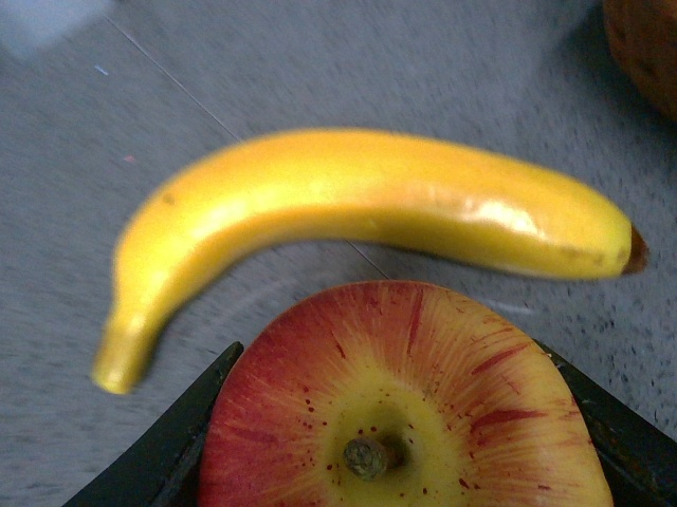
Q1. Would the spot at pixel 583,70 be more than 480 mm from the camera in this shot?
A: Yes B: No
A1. B: No

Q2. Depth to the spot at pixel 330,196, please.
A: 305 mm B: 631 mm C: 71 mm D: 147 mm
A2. D: 147 mm

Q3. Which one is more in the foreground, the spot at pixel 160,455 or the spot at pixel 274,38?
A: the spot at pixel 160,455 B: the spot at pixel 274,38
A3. A: the spot at pixel 160,455

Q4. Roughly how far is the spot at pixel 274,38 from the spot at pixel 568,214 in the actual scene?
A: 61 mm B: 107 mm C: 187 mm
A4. C: 187 mm

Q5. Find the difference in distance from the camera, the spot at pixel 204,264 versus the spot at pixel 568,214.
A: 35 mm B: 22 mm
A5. B: 22 mm

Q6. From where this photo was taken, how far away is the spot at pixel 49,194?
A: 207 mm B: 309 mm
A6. A: 207 mm

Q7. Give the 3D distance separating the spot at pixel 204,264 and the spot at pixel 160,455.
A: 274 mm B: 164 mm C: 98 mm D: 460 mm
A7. C: 98 mm

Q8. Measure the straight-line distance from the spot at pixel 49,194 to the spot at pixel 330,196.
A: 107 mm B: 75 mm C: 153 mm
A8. C: 153 mm

